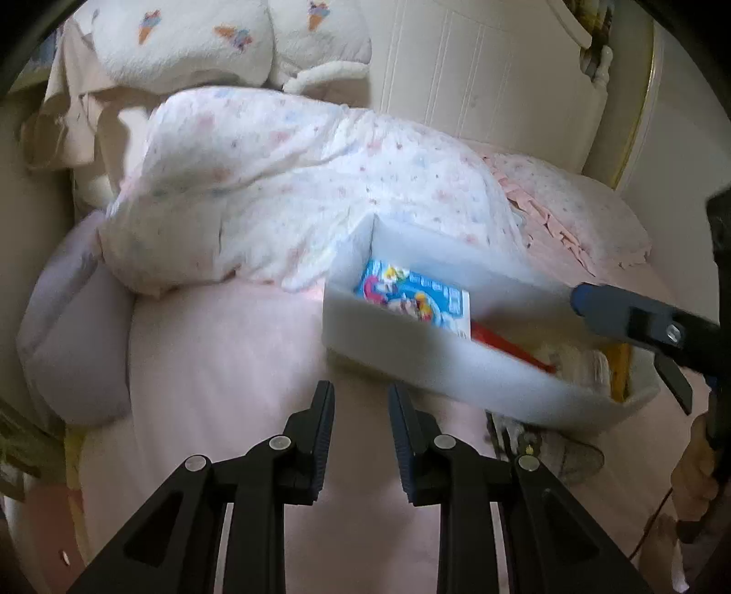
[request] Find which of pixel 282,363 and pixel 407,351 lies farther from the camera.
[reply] pixel 282,363
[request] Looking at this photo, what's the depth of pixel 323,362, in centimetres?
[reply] 25.3 cm
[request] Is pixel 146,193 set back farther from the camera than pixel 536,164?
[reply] no
